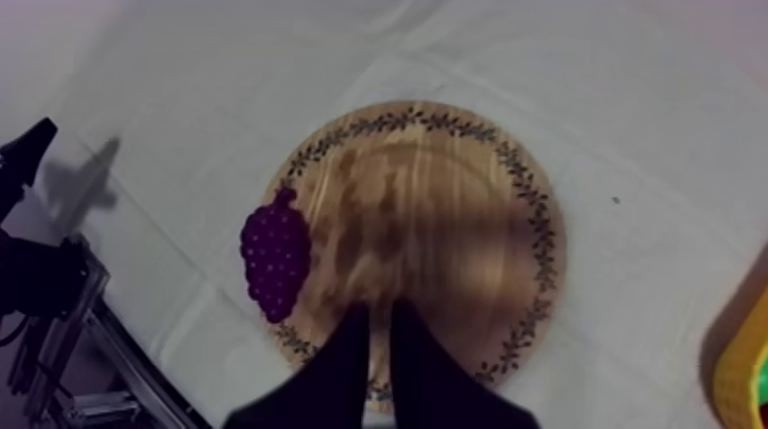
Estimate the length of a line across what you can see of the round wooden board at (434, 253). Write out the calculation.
Actual size ≈ 23.9 cm
Edges: (312, 260), (563, 247)
Size in pixels = sqrt((563 - 312)^2 + (260 - 247)^2) = 251 px
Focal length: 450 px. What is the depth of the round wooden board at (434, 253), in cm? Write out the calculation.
Distance = focal length * actual size / size in pixels = 450 * 23.9 / 251 = 42.8 cm
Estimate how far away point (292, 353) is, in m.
0.406
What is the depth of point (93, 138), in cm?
53.6
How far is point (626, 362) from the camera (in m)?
0.359
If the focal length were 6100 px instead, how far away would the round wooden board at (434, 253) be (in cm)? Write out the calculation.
Distance = focal length * actual size / size in pixels = 6100 * 23.9 / 251 = 580.8 cm
